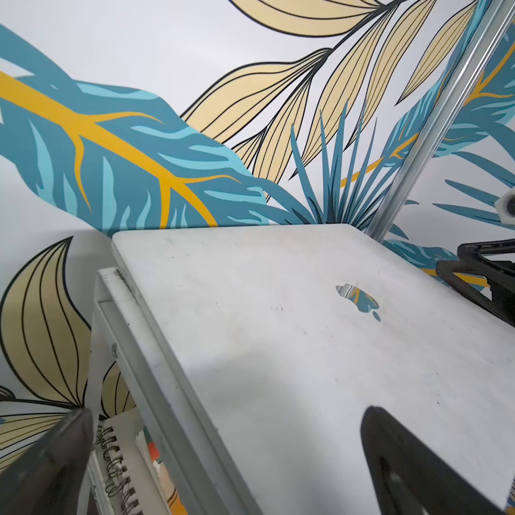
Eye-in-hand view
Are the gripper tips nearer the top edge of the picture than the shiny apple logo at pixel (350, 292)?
No.
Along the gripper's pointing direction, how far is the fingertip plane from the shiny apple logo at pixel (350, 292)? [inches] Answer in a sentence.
The remaining forward travel before the fingers are even with the shiny apple logo at pixel (350, 292) is 5.0 in.
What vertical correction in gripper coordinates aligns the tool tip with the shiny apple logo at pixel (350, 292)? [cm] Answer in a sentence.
The TCP, moving up or down in the gripper's frame to center on the shiny apple logo at pixel (350, 292), needs to go 3.7 cm down.
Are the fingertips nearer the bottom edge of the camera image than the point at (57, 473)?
No.
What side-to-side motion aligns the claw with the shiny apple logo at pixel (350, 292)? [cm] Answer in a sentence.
The off-center distance of the shiny apple logo at pixel (350, 292) from the gripper centerline is 9.8 cm right.
